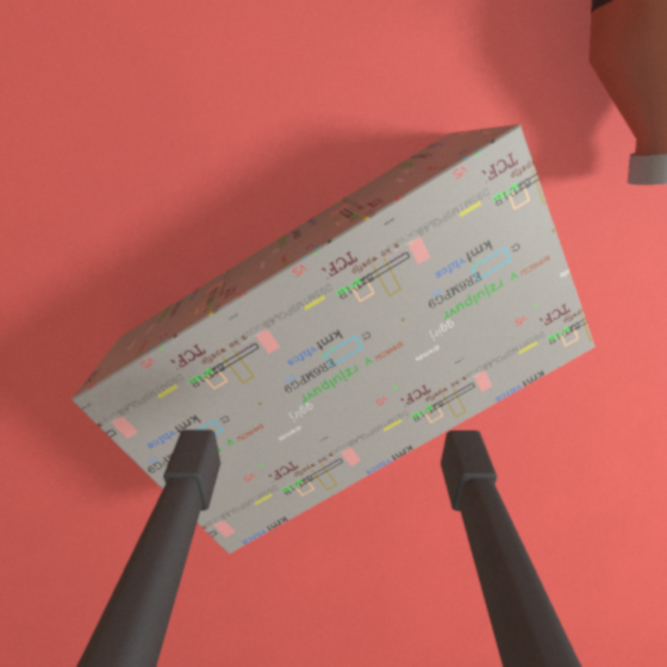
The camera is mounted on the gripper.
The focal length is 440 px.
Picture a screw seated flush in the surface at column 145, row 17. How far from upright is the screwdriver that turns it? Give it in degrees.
0
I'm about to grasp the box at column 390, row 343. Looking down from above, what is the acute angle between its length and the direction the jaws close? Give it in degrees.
30
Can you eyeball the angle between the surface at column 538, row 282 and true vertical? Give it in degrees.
90
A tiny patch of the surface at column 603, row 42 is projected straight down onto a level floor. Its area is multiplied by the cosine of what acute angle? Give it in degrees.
85
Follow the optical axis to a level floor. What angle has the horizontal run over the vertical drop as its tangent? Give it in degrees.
24
